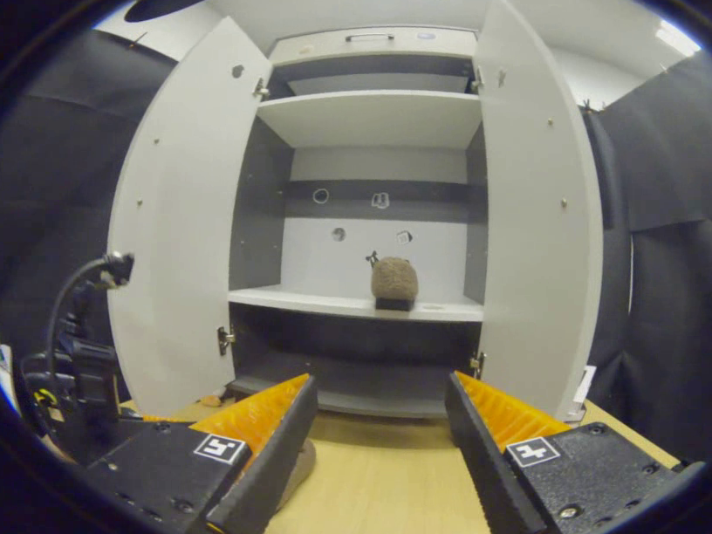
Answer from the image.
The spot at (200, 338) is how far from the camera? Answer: 15.1 in
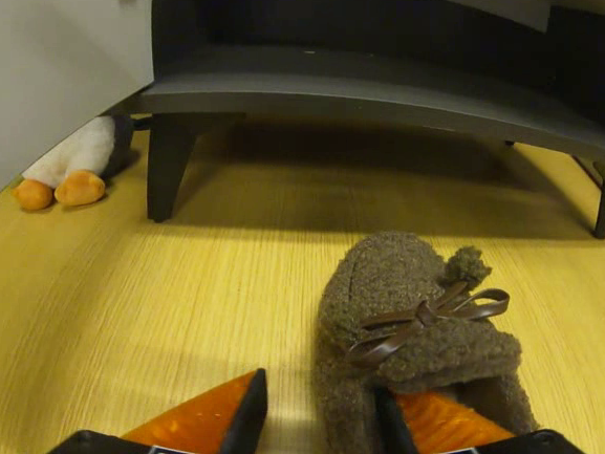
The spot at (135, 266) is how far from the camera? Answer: 9.5 in
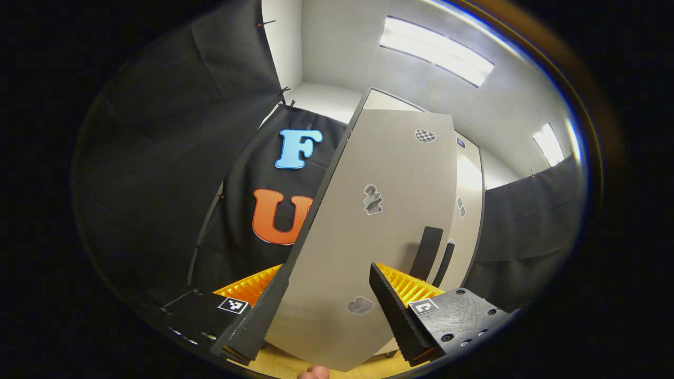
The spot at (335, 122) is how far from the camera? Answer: 46.3 in
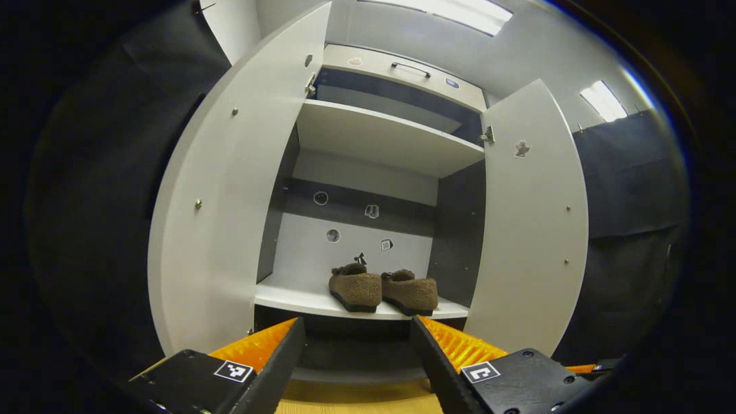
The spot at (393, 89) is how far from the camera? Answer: 21.7 in
